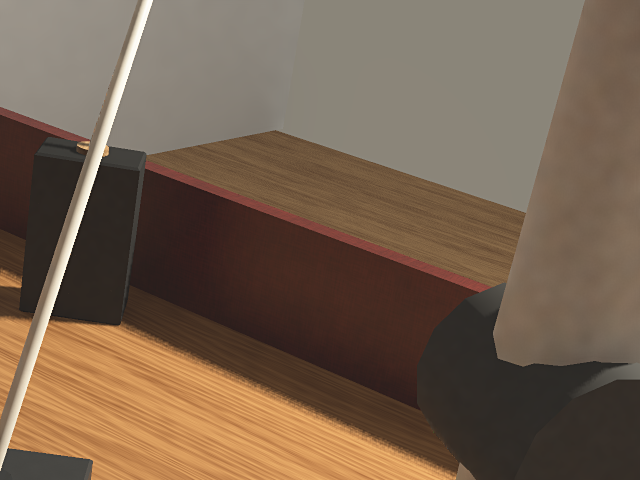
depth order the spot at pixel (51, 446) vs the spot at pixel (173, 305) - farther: spot at pixel (173, 305)
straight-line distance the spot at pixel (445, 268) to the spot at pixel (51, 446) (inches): 131
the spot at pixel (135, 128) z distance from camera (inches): 182
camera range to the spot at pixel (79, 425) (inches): 33
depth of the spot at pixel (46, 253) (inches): 39
